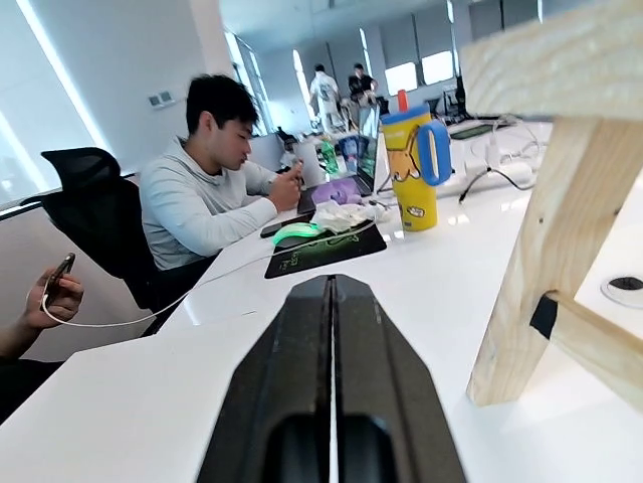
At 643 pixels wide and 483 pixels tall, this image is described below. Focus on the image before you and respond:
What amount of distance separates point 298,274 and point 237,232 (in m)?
0.375

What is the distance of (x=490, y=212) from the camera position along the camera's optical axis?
22.66 inches

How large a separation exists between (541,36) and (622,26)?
0.029m

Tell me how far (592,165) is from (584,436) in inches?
7.45

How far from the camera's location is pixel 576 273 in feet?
0.521

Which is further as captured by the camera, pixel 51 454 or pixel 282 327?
pixel 51 454

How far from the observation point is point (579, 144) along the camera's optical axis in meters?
0.122

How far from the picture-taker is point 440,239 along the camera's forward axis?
0.536m

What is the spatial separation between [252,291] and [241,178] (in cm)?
79.5

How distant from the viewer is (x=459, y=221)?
0.580 metres

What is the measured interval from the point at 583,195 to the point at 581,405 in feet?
0.591

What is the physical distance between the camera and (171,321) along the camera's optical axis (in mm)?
520

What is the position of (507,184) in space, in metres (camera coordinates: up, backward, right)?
(0.176, -0.681, 0.401)

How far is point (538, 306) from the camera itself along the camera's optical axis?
0.172 m

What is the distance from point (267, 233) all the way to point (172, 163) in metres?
0.404

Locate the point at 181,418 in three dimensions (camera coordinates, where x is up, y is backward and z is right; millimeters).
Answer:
(-159, -315, -152)

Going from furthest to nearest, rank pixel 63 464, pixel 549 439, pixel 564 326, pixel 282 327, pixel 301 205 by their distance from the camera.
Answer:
1. pixel 301 205
2. pixel 63 464
3. pixel 549 439
4. pixel 564 326
5. pixel 282 327

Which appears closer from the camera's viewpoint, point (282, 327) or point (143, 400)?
point (282, 327)

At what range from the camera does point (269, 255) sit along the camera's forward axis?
68.8cm

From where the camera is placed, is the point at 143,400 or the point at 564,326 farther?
the point at 143,400

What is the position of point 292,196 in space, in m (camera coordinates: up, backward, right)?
(0.220, -0.997, -0.116)

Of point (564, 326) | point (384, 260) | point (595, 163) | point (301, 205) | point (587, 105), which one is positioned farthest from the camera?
point (301, 205)

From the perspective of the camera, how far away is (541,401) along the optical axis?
23.5cm
